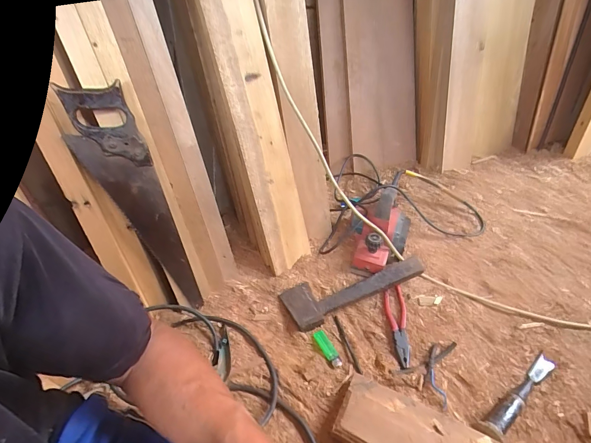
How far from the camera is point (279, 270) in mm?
822

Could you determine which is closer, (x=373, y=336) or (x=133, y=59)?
(x=133, y=59)

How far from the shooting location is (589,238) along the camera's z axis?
3.094 ft

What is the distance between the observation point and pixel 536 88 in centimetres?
123.4

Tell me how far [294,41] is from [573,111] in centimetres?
116.6

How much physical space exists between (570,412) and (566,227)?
56.1 centimetres

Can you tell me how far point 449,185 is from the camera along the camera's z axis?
1.047 metres

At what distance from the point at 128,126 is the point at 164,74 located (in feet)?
0.355

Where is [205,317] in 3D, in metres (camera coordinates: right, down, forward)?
(-0.202, 0.215, 0.740)

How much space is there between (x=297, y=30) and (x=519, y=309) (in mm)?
775

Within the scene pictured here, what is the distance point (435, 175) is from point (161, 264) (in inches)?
34.88

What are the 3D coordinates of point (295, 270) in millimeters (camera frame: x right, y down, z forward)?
(-1, 126, 836)

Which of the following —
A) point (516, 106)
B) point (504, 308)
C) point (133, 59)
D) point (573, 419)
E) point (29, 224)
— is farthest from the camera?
point (516, 106)

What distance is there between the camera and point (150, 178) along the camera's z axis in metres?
0.590

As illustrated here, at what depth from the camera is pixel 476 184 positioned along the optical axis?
42.16 inches

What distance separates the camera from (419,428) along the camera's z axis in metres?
0.558

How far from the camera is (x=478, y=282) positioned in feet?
2.682

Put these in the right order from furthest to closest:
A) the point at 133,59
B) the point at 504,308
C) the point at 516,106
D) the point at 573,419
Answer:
the point at 516,106 > the point at 504,308 > the point at 573,419 > the point at 133,59

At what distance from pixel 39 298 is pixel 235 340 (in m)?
0.524

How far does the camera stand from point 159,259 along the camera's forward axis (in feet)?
2.204

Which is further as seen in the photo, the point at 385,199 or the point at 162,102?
the point at 385,199

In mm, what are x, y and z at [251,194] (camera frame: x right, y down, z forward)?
(-100, -61, 752)

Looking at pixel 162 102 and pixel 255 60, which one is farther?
pixel 255 60
